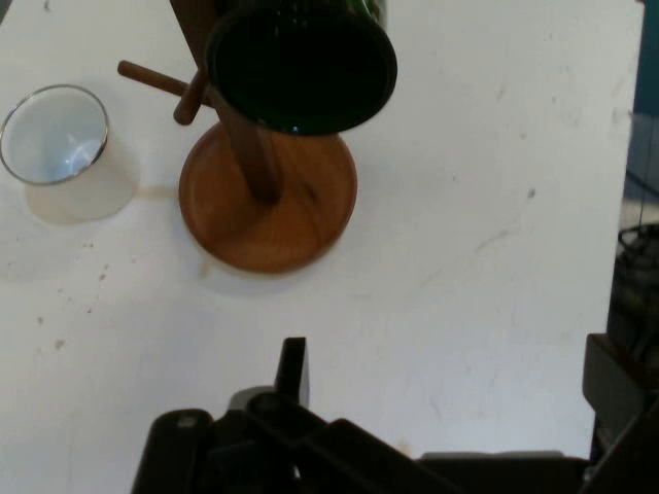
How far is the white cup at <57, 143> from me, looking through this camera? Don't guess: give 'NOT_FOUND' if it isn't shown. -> About 20.8 in.
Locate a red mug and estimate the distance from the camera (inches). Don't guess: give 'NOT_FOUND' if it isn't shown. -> NOT_FOUND
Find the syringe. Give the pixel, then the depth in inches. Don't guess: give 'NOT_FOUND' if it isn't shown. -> NOT_FOUND
